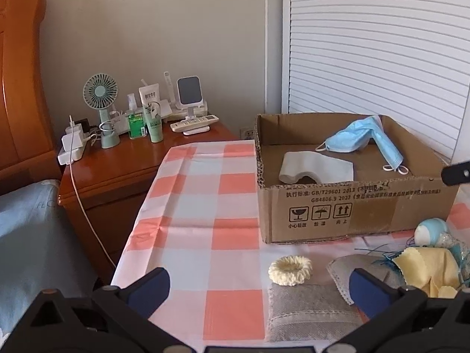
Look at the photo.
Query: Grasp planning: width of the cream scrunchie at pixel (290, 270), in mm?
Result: Something like 43 millimeters.
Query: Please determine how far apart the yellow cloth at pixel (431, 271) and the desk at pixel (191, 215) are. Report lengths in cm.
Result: Close to 29.4 centimeters.
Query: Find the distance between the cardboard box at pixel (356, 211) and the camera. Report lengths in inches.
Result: About 11.7 inches.
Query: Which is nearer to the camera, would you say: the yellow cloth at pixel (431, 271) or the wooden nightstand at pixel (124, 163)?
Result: The yellow cloth is in front.
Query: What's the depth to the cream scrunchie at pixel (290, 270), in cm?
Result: It's roughly 27.4 centimeters from the lens.
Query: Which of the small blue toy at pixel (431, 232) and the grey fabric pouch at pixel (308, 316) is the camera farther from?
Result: That would be the small blue toy.
